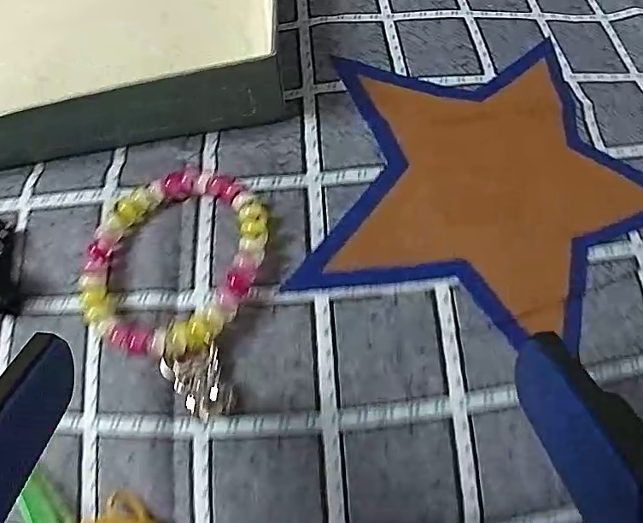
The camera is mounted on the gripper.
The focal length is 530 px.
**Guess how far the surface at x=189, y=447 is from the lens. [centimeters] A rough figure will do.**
15 cm

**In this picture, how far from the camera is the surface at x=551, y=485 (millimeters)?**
140 mm

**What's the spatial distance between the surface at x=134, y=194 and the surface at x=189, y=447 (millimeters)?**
92 mm

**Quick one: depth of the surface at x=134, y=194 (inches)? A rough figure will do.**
7 in

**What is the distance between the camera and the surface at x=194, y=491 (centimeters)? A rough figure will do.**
15 cm

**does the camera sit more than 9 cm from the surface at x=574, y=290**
yes

